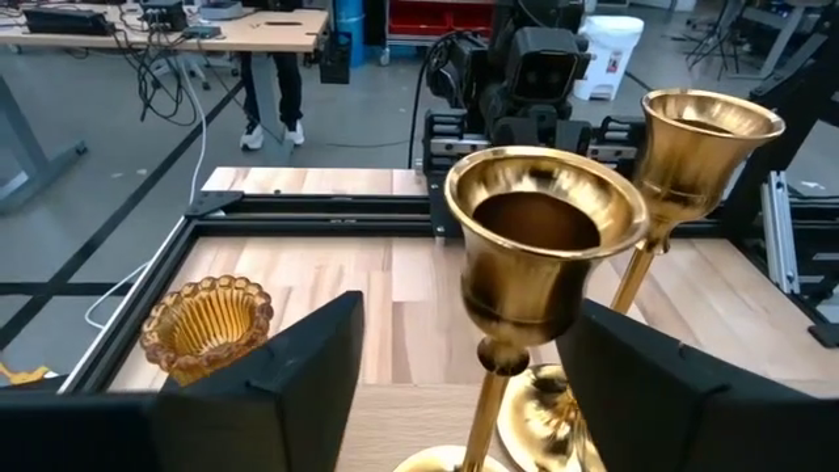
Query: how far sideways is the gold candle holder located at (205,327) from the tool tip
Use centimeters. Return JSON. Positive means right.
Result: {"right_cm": -8.5}
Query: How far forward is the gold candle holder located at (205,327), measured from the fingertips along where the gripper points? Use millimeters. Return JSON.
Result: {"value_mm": 30}
